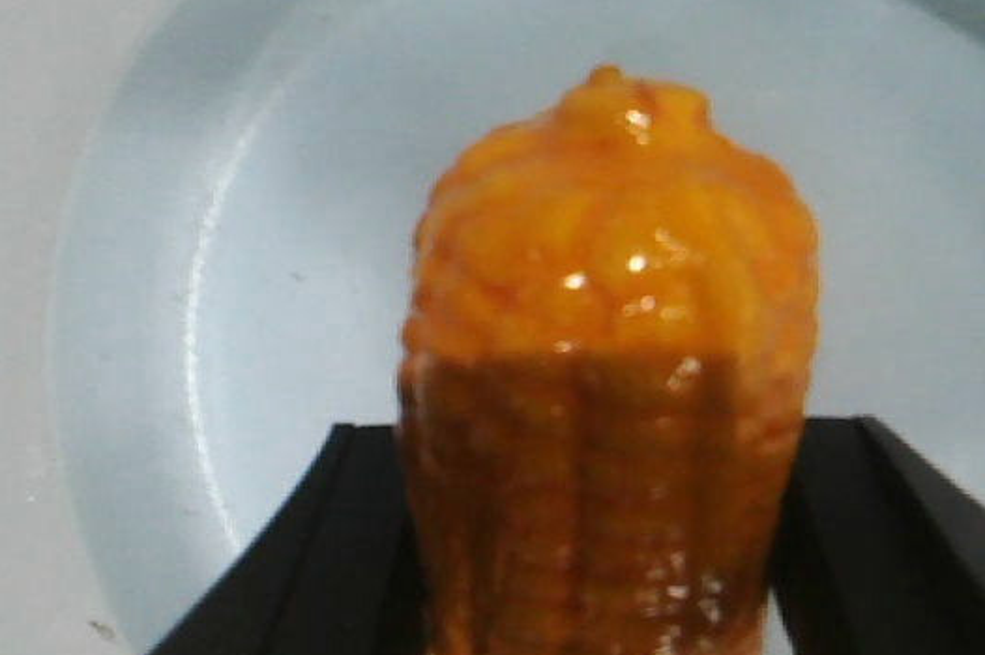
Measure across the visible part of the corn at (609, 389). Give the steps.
Physical size ~ 4.2 cm
Endpoints: (399, 389), (808, 389)
Size in pixels = 808 - 399 = 409 px
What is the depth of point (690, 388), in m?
0.084
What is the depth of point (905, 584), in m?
0.085
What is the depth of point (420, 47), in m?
0.141
